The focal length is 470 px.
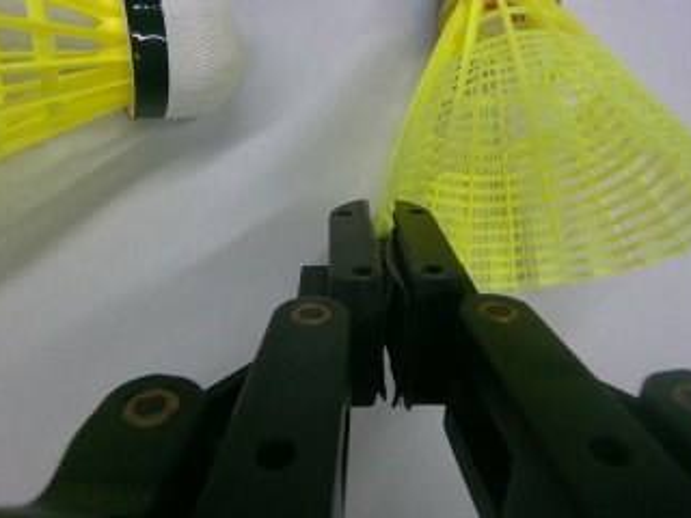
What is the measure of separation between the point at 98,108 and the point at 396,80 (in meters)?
0.070

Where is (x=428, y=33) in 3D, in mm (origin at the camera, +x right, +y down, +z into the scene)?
(22, -60, 123)

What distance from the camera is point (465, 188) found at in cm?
10.1

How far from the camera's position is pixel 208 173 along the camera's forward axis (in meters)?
0.109

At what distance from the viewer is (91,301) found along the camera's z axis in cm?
10.2

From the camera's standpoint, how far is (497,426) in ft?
0.196

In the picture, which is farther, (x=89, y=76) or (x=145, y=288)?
(x=145, y=288)

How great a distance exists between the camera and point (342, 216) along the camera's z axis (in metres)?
0.102

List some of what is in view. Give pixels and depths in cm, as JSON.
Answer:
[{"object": "pinched shuttlecock", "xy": [556, 184], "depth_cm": 9.6}]

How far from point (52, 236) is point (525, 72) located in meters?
0.104

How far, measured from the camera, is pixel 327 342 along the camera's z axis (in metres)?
0.068

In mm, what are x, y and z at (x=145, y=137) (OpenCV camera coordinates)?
(-46, -28, 107)

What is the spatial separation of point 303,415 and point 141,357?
6.3 cm

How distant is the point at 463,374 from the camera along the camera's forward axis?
72 millimetres

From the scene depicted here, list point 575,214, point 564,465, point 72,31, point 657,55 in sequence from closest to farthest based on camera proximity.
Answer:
point 564,465, point 72,31, point 575,214, point 657,55

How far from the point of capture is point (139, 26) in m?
0.081

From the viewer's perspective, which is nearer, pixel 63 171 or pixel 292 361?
pixel 292 361

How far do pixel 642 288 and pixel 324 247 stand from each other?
0.090 meters
